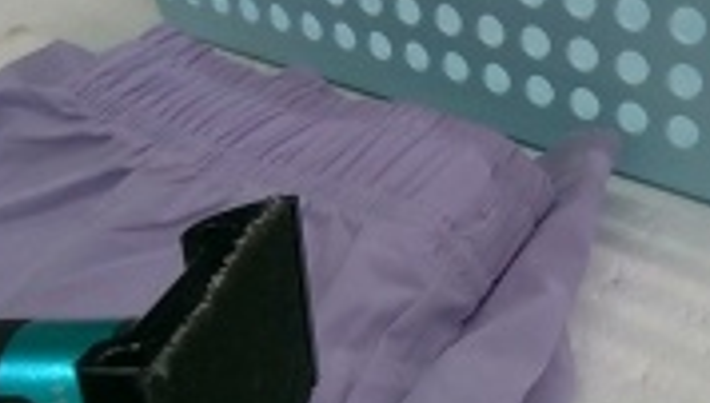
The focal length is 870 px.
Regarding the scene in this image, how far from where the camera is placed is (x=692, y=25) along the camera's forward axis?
20.1cm

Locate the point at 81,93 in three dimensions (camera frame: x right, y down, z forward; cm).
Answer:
(-7.4, -2.9, 26.7)

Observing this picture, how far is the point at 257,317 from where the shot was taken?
3.67 inches

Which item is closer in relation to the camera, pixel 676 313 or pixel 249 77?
pixel 676 313

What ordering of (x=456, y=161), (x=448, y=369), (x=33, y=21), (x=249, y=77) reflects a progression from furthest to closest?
1. (x=33, y=21)
2. (x=249, y=77)
3. (x=456, y=161)
4. (x=448, y=369)

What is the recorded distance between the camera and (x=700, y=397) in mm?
178

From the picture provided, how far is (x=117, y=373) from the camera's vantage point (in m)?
0.073

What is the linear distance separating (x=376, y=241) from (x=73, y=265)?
8.1cm

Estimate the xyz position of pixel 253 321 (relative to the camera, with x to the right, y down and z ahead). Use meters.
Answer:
(-0.010, 0.012, 0.092)

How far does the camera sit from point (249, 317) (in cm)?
9.1

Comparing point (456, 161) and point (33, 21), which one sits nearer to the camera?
point (456, 161)

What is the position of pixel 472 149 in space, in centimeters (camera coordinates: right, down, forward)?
(2.9, -1.2, 20.9)

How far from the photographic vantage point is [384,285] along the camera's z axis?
0.190 meters

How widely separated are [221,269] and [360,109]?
14.9 cm

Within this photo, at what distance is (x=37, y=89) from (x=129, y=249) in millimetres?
68

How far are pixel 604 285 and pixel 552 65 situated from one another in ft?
0.212

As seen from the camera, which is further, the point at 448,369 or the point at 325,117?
the point at 325,117

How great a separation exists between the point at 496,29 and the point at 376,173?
65 millimetres

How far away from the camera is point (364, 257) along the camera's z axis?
0.631 feet

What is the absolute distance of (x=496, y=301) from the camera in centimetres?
19.9

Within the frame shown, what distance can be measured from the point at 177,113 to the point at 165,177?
0.025 meters

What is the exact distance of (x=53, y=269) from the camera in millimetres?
233

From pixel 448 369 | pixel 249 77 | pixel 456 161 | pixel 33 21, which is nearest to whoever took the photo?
pixel 448 369
